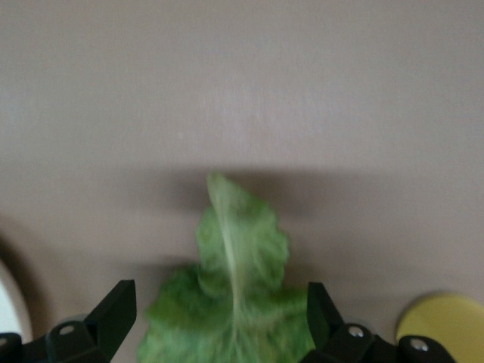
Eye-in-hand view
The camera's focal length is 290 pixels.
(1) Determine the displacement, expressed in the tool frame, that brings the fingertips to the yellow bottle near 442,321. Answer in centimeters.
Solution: 13.9 centimeters to the right / 3.2 centimeters down / 1.8 centimeters forward.
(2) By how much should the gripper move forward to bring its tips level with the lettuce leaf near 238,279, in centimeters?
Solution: 2.1 centimeters.
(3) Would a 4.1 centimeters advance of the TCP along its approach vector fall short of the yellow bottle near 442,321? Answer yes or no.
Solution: No.
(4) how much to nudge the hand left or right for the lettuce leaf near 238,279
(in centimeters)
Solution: 0.8 centimeters to the right.
